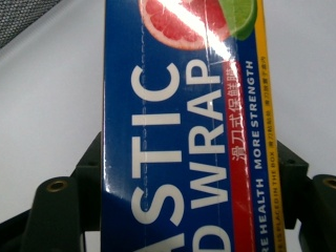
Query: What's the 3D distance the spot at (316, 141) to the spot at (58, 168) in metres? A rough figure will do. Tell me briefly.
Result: Straight line: 0.25 meters.
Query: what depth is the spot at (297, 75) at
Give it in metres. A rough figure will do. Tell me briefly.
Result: Roughly 0.24 meters.
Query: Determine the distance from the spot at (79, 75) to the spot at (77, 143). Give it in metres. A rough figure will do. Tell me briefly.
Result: About 0.07 meters.
